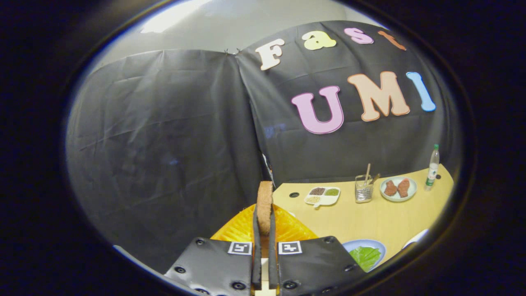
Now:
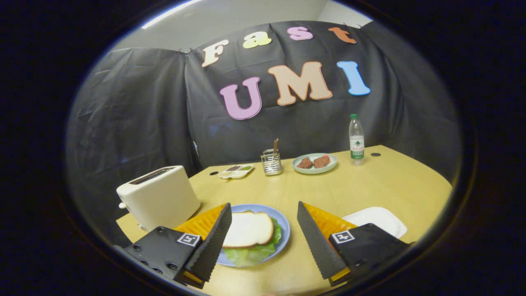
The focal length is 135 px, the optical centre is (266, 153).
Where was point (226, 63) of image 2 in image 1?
[292, 67]
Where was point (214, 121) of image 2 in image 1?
[288, 134]
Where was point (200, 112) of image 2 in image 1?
[271, 123]
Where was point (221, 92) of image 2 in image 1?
[293, 101]
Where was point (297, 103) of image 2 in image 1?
[380, 119]
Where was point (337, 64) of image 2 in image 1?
[407, 75]
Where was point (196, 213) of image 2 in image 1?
hidden
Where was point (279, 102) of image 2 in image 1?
[363, 117]
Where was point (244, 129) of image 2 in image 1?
[322, 144]
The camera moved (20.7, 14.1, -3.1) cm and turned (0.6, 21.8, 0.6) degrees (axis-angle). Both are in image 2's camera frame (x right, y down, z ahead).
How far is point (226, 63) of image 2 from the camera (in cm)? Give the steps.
Match in image 1: (292, 67)
Lens distortion: too large to triangulate
Depth by eye ≈ 83.6 cm
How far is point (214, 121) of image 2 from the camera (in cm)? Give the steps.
Match in image 1: (288, 134)
Lens distortion: too large to triangulate
Depth by eye ≈ 97.8 cm
